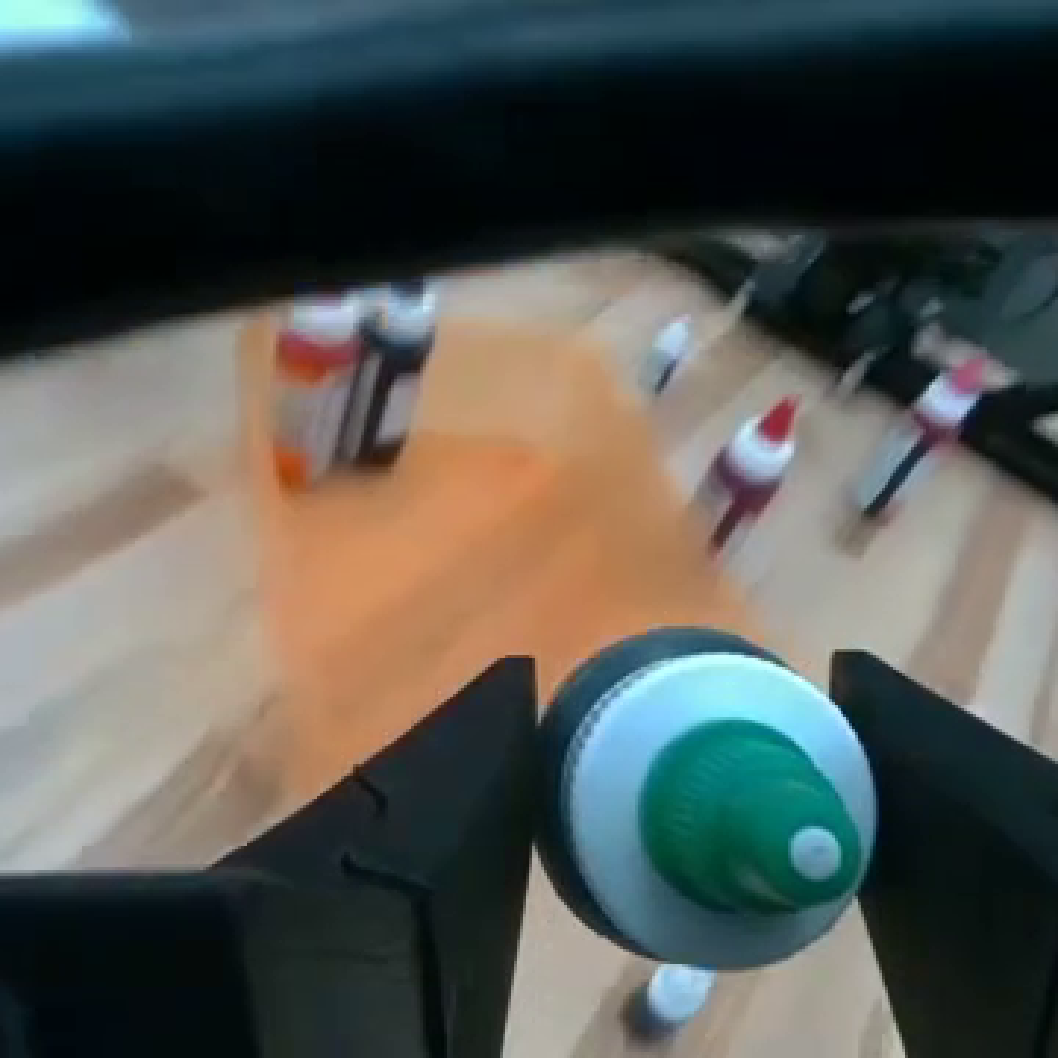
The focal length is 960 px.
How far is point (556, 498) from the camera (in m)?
0.527
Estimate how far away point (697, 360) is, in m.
0.701
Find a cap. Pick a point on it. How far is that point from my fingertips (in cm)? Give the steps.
Where the fingertips would meet: at (694, 705), depth ≈ 11.0 cm
Cap: at (739, 812), depth ≈ 7.6 cm
Ahead = object depth - fingertip depth = 7.6 - 11.0 = -3.4 cm
Right of the fingertips ≈ 0.1 cm
Down from the fingertips ≈ 0.3 cm
Total distance = √(ahead² + right² + down²) = √((-3.4)² + 0.1² + 0.3²) = 3.4 cm
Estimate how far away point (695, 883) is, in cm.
8.0
